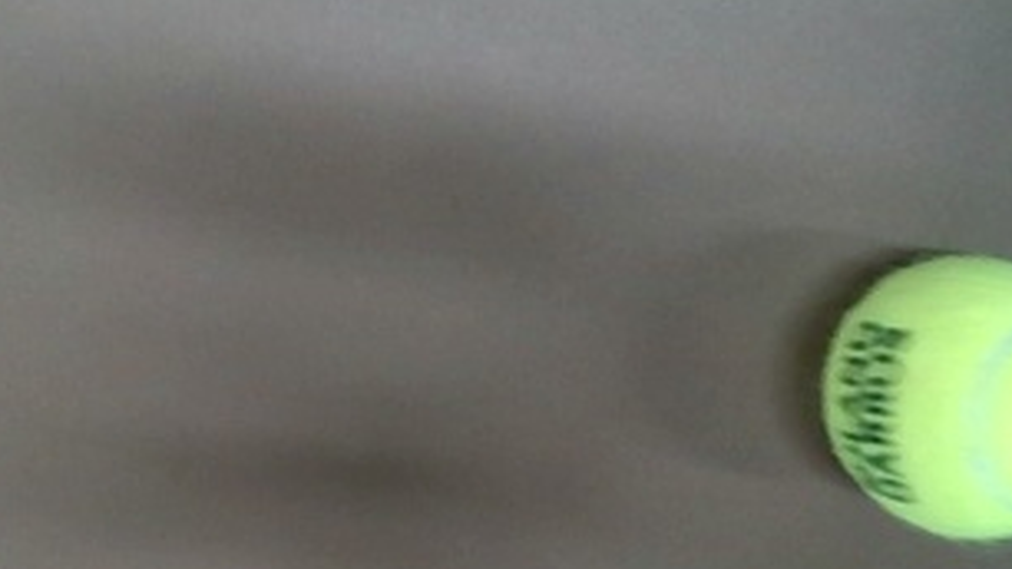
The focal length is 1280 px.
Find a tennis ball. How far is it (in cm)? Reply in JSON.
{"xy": [977, 375], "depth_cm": 28.6}
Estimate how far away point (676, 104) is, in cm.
32.5
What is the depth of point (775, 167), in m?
0.328
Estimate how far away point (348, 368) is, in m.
0.343
